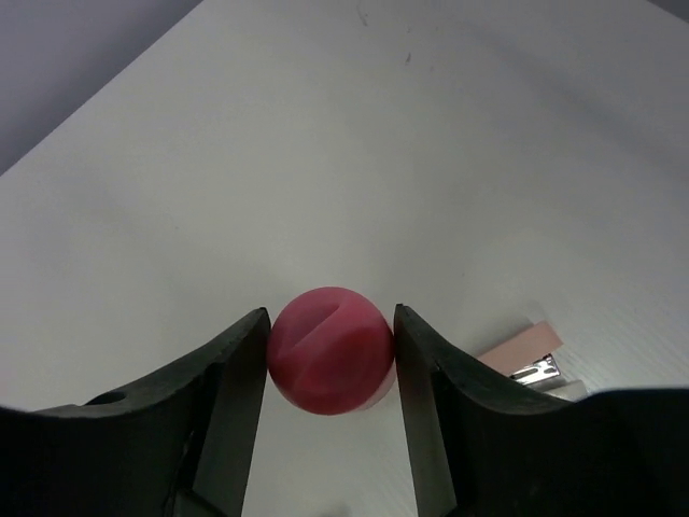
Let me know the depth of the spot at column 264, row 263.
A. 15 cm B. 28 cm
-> B. 28 cm
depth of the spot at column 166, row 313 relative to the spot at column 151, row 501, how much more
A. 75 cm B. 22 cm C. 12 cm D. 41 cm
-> B. 22 cm
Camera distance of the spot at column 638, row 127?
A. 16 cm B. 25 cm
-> B. 25 cm
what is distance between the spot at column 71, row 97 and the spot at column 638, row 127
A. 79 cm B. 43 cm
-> B. 43 cm
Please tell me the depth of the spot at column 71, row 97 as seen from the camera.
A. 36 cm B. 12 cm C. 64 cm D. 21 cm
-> A. 36 cm
